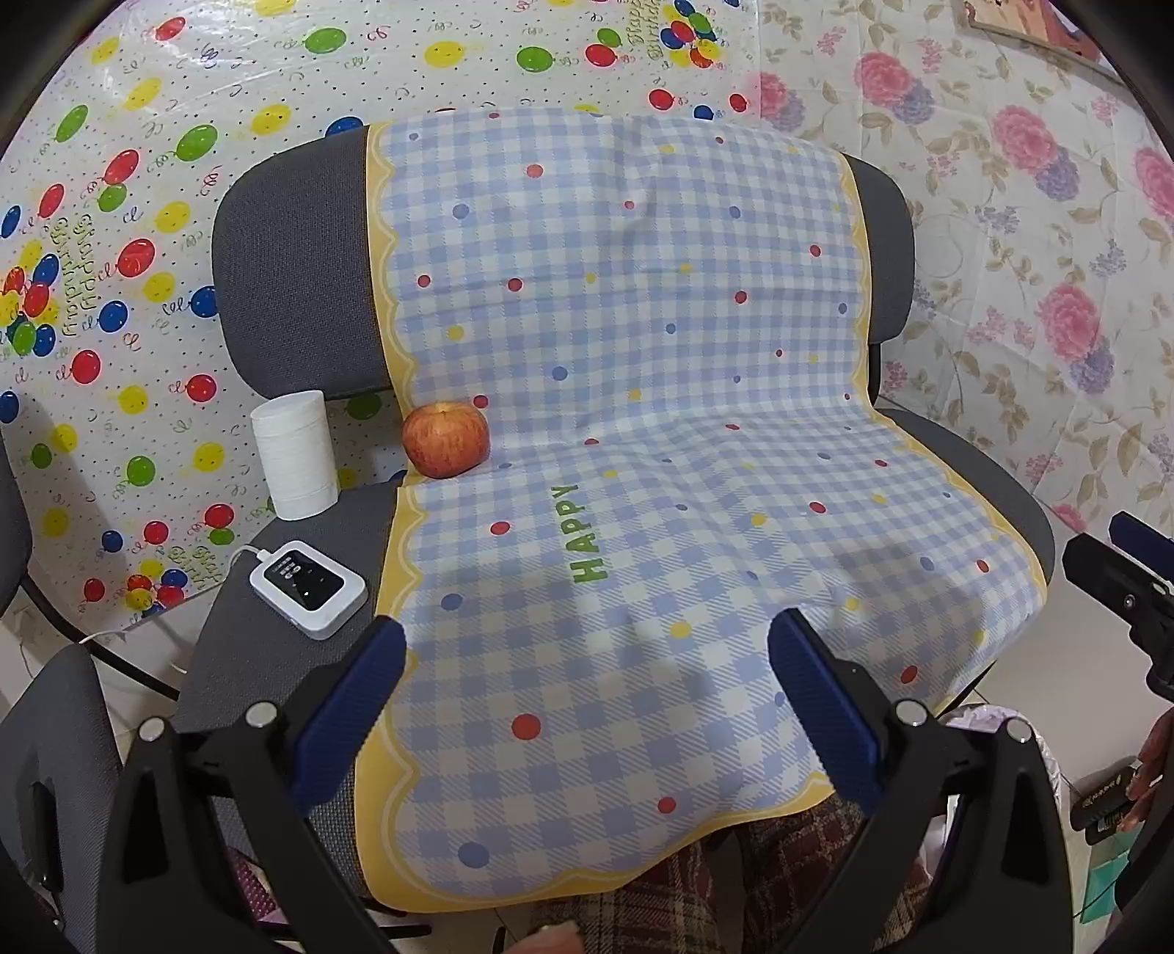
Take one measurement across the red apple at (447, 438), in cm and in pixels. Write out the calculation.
Real size: about 8.0 cm
Endpoints: (405, 450), (488, 427)
Apparent size = sqrt((488 - 405)^2 + (450 - 427)^2) = 86 px
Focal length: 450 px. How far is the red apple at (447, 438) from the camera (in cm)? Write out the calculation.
Depth = focal length * real size / apparent size = 450 * 8.0 / 86 = 41.9 cm
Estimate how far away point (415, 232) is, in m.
0.337
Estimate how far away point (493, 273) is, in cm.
36.9
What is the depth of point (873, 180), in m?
0.408
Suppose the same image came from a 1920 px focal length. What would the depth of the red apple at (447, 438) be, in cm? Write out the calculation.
Depth = focal length * real size / apparent size = 1920 * 8.0 / 86 = 178.6 cm
